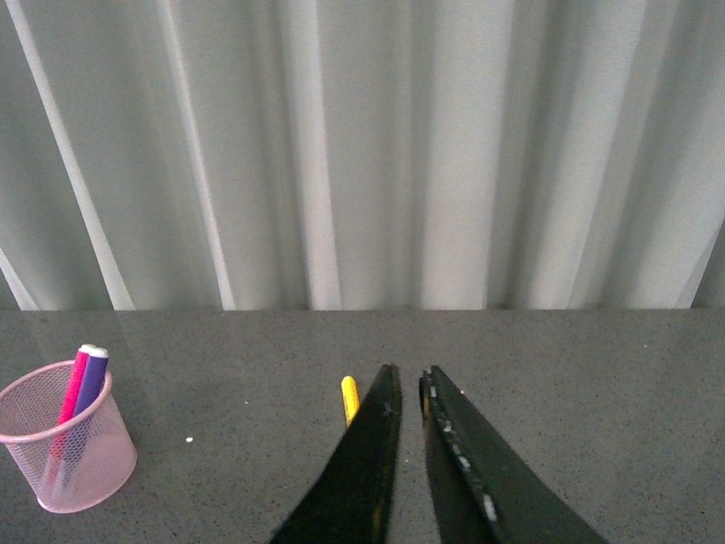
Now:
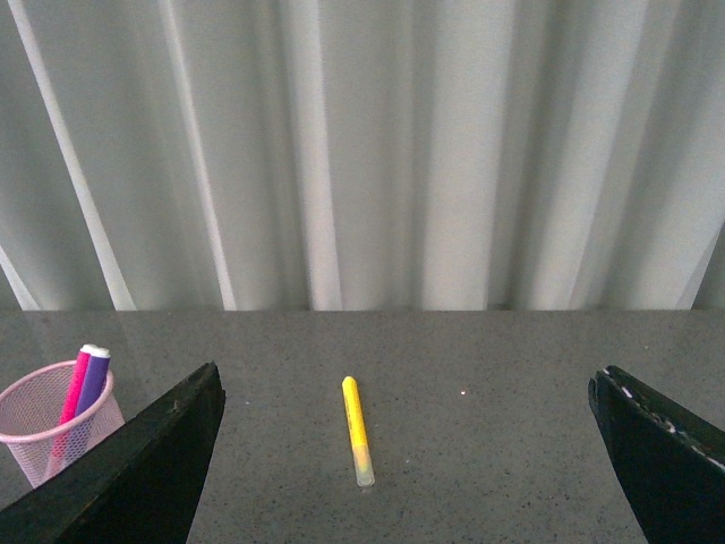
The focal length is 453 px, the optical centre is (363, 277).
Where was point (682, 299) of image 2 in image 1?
[681, 298]
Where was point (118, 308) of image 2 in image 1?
[117, 308]
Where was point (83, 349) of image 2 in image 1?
[81, 349]
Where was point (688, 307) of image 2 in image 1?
[687, 306]
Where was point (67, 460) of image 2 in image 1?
[65, 460]
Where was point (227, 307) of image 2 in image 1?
[226, 307]
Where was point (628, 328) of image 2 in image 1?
[627, 327]
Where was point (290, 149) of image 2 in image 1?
[289, 148]
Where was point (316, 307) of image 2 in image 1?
[315, 307]
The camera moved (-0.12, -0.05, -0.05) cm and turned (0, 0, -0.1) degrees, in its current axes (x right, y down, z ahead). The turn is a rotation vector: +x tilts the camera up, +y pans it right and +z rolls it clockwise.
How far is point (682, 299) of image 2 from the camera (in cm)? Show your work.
In image 1: (681, 298)
Lens distortion: small
Corrected for the turn = (681, 298) rotated by (0, 0, 0.1) degrees = (681, 299)
Disparity in x = 681 - 682 = -1 px, too small to triangulate
Estimated depth ≈ 62.5 cm
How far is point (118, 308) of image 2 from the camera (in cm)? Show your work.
In image 1: (117, 308)
Lens distortion: small
Corrected for the turn = (117, 308) rotated by (0, 0, 0.1) degrees = (117, 308)
Disparity in x = 117 - 118 = -1 px, too small to triangulate
Estimated depth ≈ 66.8 cm
